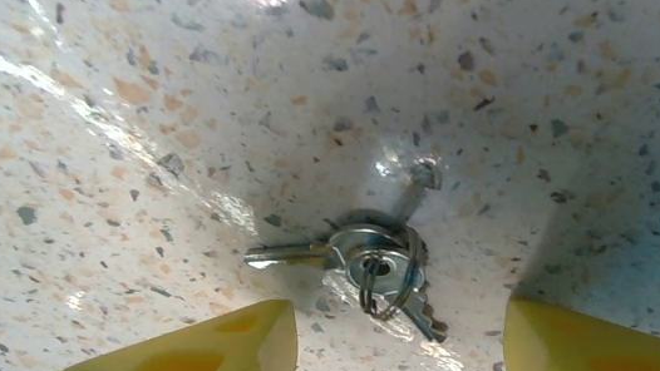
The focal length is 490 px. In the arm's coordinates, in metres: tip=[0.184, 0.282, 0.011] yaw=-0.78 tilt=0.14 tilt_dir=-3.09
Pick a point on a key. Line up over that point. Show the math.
Key: at (290, 256)
Going straight down, the gripper lands at: (399, 317)
Offset right in the picture ≈ -0.019 m
Offset up in the picture ≈ 0.015 m
Picture right, in the arm's axes = (cos(yaw), sin(yaw)) = (cos(-0.78), sin(-0.78)) = (0.711, -0.703)
Picture up, in the arm's axes = (-sin(yaw), cos(yaw)) = (0.703, 0.711)
Move = offset right * picture right + offset up * picture up = -0.019 * (0.711, -0.703) + 0.015 * (0.703, 0.711) = (-0.003, 0.024) m
Target = tip + move = (0.184, 0.282) + (-0.003, 0.024) = (0.181, 0.306) m
Length of the move = sqrt((-0.003)^2 + 0.024^2) = 0.024 m
Already lined up (within 0.02 m)? 0.024 >= 0.02, so no
